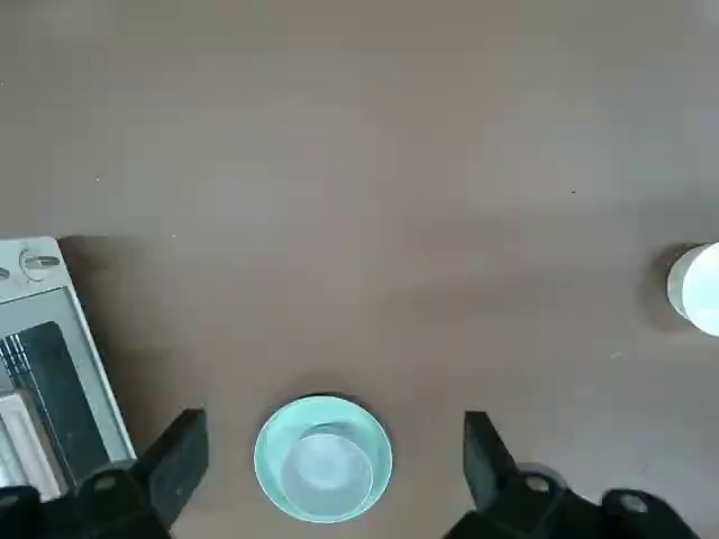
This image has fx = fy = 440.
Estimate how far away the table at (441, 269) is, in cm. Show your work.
Actual size ≈ 76.7 cm
Edge pixels: (74, 269), (661, 269)
Size in pixels = 661 - 74 = 587 px
Distance = focal length · actual size / size in pixels = 440 · 76.7 / 587 = 57.5 cm
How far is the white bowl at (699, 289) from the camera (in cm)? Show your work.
Actual size ≈ 9.3 cm
Edge pixels: (692, 248), (692, 323)
Size in pixels = 323 - 248 = 75 px
Distance = focal length · actual size / size in pixels = 440 · 9.3 / 75 = 54.6 cm
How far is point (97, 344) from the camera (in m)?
0.585
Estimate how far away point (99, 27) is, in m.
0.531
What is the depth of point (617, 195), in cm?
54.8
